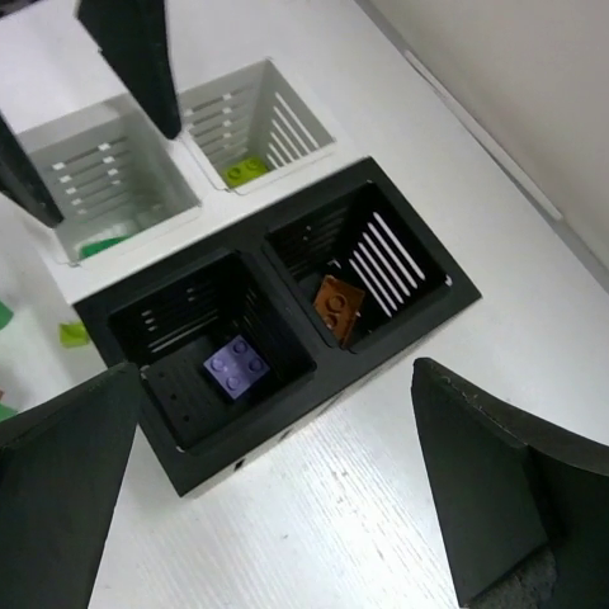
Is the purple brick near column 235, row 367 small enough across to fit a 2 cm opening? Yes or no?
No

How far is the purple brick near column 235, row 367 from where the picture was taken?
The distance from the camera to the purple brick near column 235, row 367 is 32.8 cm.

